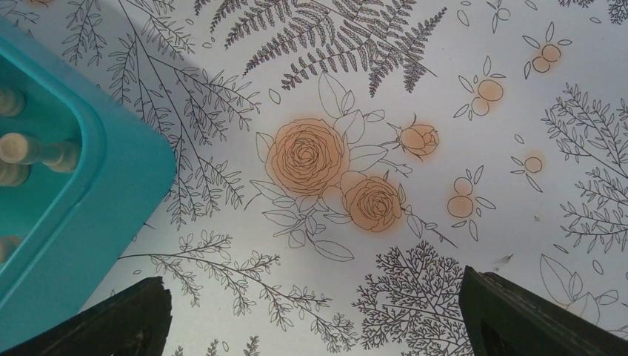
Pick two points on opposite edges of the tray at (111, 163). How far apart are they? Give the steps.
True span ~ 7.9 cm
Edge pixels: (24, 183), (172, 183)
Span in pixels = 172 - 24 = 148 px
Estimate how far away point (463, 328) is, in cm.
15.2
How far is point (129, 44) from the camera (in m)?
0.170
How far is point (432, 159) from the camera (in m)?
0.160
